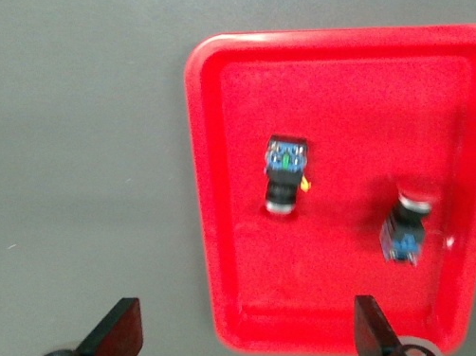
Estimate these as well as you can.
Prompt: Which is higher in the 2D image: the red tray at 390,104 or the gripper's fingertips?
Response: The red tray at 390,104.

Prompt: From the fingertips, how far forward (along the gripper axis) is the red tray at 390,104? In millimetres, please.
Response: ~174 millimetres.

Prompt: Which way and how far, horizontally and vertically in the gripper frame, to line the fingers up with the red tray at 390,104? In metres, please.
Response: Right: 0.115 metres, up: 0.117 metres.

